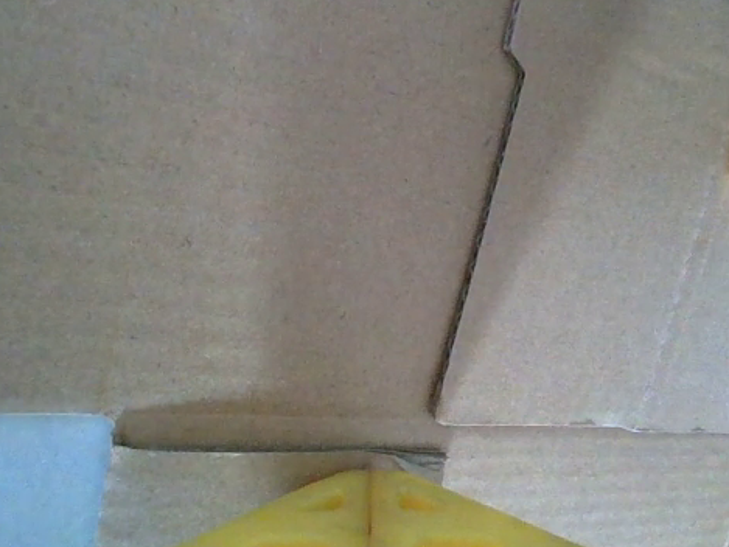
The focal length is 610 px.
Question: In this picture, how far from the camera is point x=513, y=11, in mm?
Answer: 86 mm

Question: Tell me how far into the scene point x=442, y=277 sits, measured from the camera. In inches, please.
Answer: 3.6 in

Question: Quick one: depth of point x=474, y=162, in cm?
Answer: 8.9 cm

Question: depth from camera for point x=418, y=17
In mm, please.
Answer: 80 mm

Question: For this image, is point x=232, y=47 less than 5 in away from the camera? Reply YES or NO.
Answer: YES

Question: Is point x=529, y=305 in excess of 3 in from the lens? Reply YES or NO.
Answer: YES

